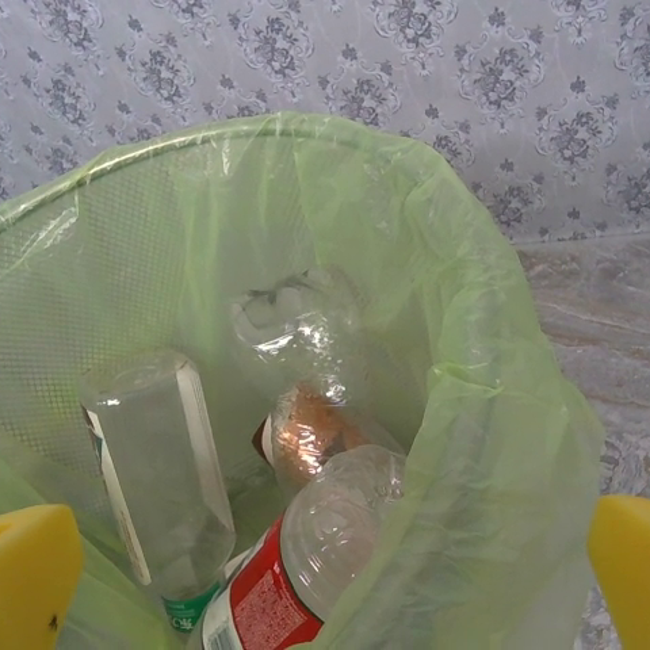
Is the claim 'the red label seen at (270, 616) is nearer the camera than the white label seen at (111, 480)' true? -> yes
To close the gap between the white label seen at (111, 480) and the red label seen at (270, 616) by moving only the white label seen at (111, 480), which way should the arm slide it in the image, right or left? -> right
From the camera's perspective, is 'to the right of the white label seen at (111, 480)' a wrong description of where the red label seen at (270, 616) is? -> no
